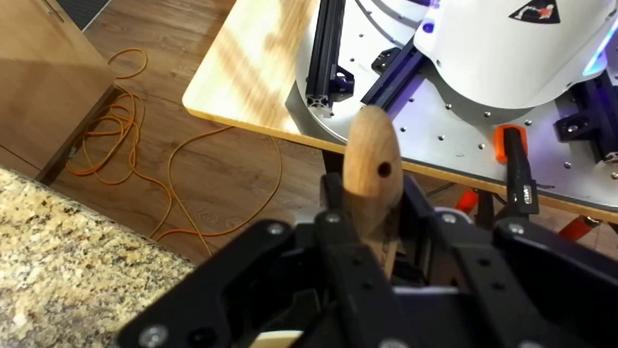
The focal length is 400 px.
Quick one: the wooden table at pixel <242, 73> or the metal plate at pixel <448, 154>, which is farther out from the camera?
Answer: The wooden table lies farther out.
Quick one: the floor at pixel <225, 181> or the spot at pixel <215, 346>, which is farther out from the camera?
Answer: The floor at pixel <225, 181> lies farther out.
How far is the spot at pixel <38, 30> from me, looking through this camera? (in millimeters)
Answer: Close to 1234 mm.
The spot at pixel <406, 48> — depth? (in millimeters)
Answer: Looks like 445 mm.
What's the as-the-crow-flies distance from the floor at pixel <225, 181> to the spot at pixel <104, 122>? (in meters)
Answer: They're about 0.606 m apart.
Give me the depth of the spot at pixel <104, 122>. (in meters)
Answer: 1.601 m from the camera.
